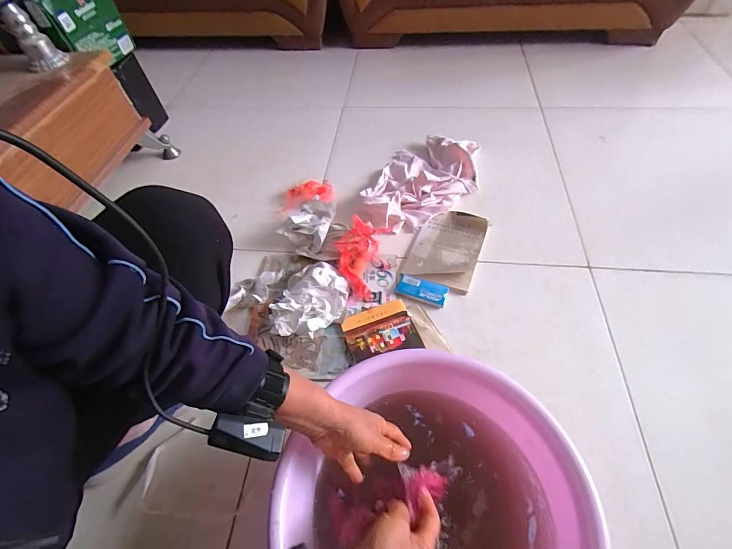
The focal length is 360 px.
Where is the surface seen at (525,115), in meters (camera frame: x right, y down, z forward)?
(0.468, -0.465, 1.053)

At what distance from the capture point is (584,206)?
87.6 centimetres

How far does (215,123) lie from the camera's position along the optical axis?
1201mm

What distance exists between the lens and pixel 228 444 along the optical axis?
0.348 m

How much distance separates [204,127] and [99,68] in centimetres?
38.5

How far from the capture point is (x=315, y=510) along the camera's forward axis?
18.56 inches

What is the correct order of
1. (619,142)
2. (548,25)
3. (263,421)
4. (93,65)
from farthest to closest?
1. (548,25)
2. (619,142)
3. (93,65)
4. (263,421)

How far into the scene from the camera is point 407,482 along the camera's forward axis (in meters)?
0.434

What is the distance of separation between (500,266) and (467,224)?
0.119 metres

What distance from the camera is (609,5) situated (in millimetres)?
1149

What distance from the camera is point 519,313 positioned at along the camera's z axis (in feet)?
2.272

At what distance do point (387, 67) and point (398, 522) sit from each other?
4.626 ft

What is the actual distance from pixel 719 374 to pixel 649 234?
37.6cm

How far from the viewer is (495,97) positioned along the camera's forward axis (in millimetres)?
1091

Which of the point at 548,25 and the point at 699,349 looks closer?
the point at 699,349

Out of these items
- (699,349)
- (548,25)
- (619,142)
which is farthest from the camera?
(548,25)

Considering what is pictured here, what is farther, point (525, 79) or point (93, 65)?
point (525, 79)

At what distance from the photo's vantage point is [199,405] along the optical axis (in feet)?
1.176

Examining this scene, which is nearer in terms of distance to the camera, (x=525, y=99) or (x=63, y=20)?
(x=63, y=20)

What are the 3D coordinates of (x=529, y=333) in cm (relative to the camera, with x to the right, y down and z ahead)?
(30.3, 11.0, 66.4)

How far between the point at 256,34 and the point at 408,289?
1.301 meters

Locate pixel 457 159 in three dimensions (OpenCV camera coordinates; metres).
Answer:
(0.229, -0.289, 0.901)

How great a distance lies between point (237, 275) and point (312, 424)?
0.474 meters
